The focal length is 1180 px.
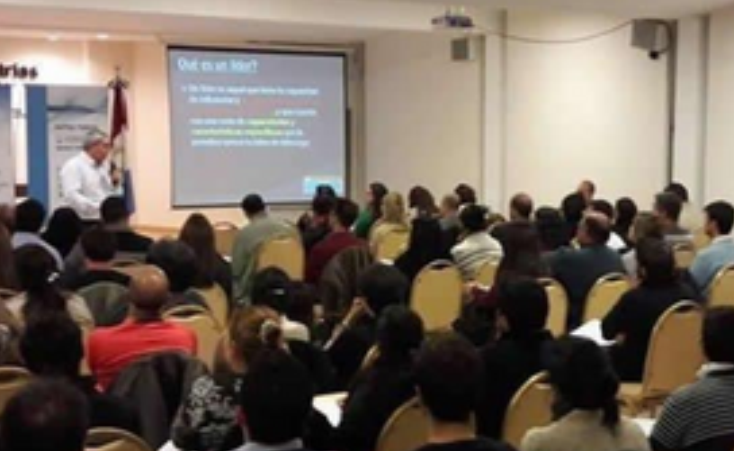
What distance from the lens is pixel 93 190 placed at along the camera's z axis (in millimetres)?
11715

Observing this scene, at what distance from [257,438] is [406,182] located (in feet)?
42.1

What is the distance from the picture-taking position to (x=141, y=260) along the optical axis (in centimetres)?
748

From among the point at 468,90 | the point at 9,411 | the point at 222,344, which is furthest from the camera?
the point at 468,90

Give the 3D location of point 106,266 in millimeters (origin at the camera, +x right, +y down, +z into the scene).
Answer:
(-1364, 214, 6377)

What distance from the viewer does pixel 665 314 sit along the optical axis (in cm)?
566

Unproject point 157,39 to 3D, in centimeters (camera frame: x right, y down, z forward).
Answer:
(-276, -248, 1608)

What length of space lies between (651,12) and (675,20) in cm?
62

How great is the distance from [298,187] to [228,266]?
7.35 m

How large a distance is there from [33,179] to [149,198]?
2.90 m

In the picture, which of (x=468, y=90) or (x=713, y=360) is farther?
(x=468, y=90)

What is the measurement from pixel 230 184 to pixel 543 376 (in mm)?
11308

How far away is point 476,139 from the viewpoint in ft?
47.9

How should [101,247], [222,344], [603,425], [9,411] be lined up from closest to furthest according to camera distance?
[9,411], [603,425], [222,344], [101,247]

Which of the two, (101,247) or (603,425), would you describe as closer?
(603,425)

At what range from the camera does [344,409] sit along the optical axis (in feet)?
13.8

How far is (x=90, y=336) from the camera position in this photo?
478cm

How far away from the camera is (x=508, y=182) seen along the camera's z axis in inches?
559

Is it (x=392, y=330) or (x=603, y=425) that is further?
(x=392, y=330)

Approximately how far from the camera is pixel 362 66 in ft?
55.1

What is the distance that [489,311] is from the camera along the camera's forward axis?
598cm

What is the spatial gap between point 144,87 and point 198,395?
14079 mm

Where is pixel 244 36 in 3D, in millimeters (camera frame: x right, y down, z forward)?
(-1554, -2414, 15328)
